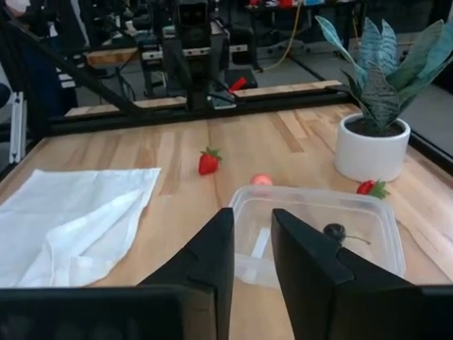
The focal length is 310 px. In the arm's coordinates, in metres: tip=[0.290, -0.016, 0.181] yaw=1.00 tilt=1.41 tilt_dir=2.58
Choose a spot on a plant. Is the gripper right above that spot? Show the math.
Plant: pixel (386, 83)
Going straight down, the gripper lands: below the image
Error right in the image ≈ 0.180 m
Error up in the image ≈ 0.296 m
Image right, in the arm's axes = (cos(yaw), sin(yaw)) = (cos(1.00), sin(1.00)) = (0.540, 0.841)
Image up, in the arm's axes = (-sin(yaw), cos(yaw)) = (-0.841, 0.540)
Move = error right · image right + error up · image up = 0.180 · (0.540, 0.841) + 0.296 · (-0.841, 0.540) = (-0.152, 0.311) m
New position = tip + move = (0.290, -0.016) + (-0.152, 0.311) = (0.138, 0.295) m
Length of the move = √((-0.152)² + 0.311²) = 0.346 m
Lined up (within 0.02 m)? 0.346 ≥ 0.02, so no
